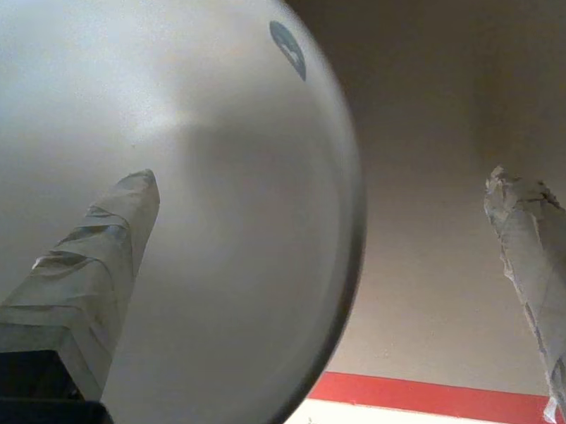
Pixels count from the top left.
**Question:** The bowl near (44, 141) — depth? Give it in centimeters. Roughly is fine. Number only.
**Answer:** 13

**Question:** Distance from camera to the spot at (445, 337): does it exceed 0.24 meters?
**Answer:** No

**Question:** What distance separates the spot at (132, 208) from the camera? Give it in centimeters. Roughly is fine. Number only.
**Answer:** 11

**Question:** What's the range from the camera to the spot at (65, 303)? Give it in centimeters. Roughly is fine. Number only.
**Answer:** 8

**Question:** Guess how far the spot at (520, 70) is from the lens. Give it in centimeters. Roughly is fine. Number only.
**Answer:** 13

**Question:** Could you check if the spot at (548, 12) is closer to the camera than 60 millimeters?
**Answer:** No

